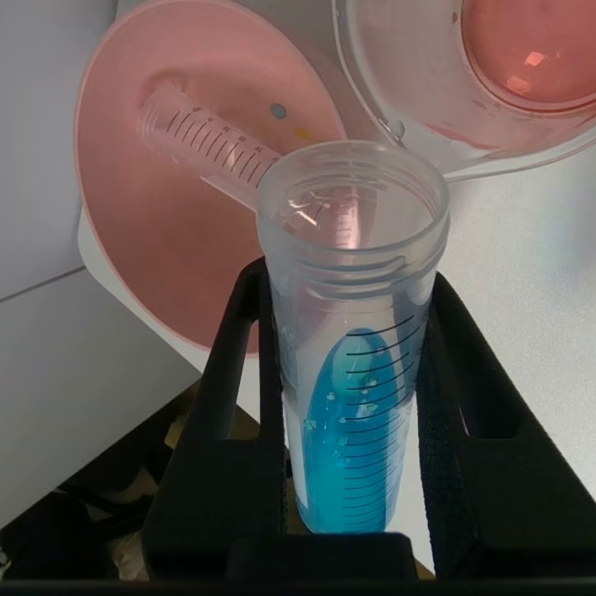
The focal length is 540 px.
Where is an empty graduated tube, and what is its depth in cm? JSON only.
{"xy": [207, 149], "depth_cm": 24.4}
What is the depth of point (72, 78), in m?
0.312
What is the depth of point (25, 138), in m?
0.310
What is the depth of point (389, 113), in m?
0.142
